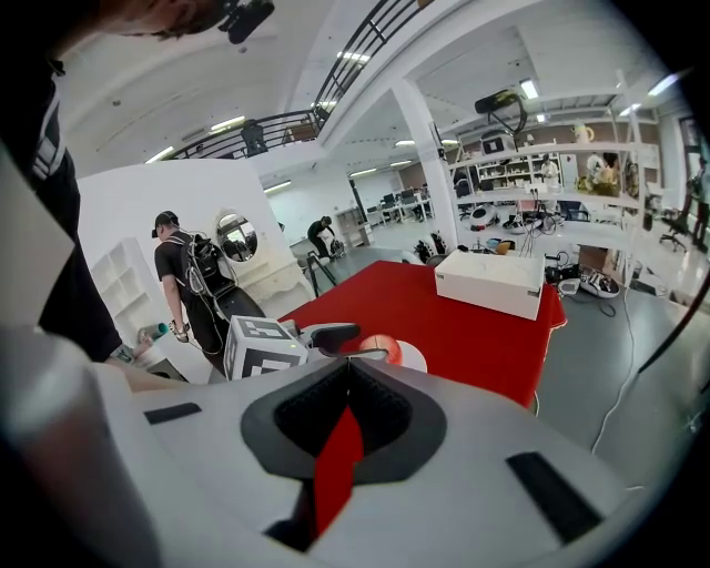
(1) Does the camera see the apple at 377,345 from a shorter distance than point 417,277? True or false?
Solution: True
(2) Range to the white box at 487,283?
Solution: 29.6 cm
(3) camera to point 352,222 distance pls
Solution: 498.6 cm
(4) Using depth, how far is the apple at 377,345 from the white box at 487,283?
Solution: 26.5 cm
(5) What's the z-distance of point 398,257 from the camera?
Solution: 289.8 cm
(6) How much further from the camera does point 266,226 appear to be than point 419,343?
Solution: 152.9 cm
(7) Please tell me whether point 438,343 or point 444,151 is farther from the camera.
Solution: Point 444,151
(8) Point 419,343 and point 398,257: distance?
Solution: 270.1 cm
